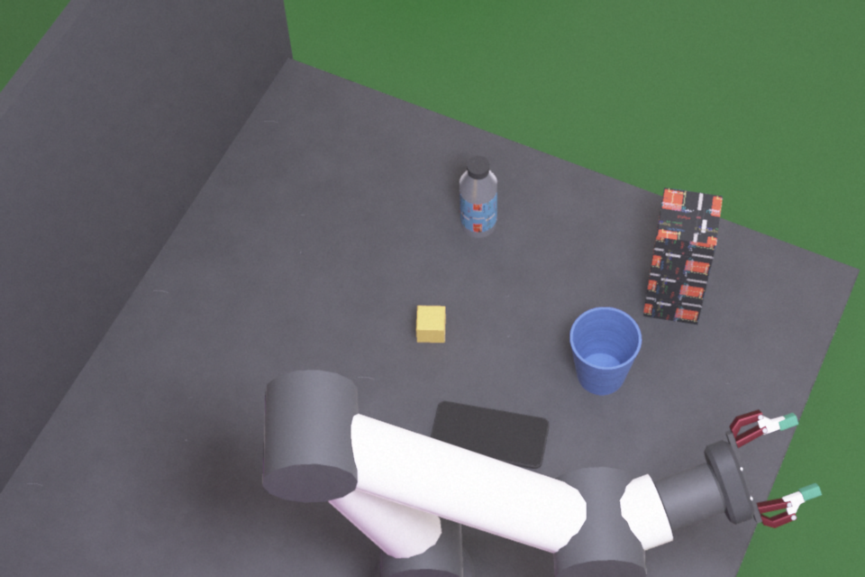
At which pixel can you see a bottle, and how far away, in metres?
(478, 198), 2.146 metres

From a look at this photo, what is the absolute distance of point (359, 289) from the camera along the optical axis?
86.34 inches

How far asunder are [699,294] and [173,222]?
0.732 metres

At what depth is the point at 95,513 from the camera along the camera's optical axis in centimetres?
203.6

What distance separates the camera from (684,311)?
212.6cm

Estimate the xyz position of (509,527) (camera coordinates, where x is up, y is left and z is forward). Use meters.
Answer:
(-0.242, -0.078, 1.623)

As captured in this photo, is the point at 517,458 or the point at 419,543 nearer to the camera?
the point at 419,543

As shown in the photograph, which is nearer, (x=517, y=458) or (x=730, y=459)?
(x=730, y=459)

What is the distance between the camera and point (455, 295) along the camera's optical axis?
2.184m

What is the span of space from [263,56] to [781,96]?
4.888 ft

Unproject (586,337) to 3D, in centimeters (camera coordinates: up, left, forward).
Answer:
(-6.4, -20.0, 208.9)

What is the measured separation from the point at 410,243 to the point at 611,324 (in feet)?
1.058

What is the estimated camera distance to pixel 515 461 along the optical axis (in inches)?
80.61

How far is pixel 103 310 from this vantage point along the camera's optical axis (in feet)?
7.003

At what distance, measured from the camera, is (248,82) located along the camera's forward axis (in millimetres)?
2299

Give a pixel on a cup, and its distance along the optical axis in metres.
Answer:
[604,348], 2.118 metres

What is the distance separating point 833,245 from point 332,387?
6.201ft

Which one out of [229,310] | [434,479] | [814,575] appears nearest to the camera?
[434,479]

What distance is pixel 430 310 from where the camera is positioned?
2131mm
